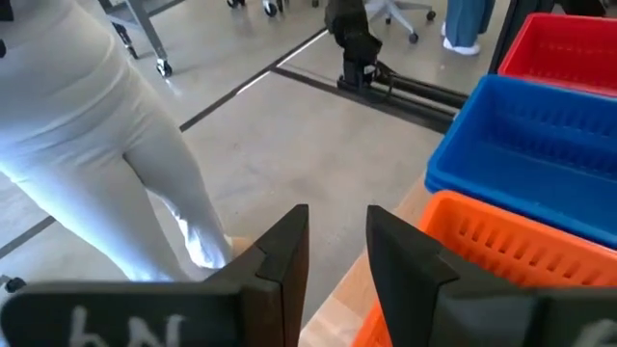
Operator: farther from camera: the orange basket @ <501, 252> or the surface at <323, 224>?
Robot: The surface at <323, 224>.
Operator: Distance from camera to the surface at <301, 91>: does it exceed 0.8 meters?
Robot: Yes.
